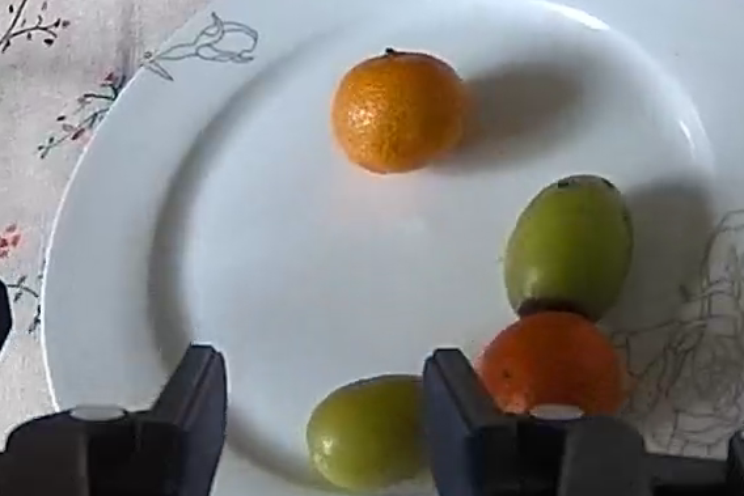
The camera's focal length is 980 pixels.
Next, the distance between the white plate seen at column 185, row 178 and the mandarin seen at column 398, row 114. (in cm)
Answer: Approximately 7.1 cm.
With the gripper opened to 6 cm, will the mandarin fit between the fingers? True or false?
Answer: True.
Do you think the green fruit or the white plate is closer to the camera?
Answer: The green fruit.
What's the distance to the mandarin from the camera position (cm)?
Answer: Approximately 23.3 cm.
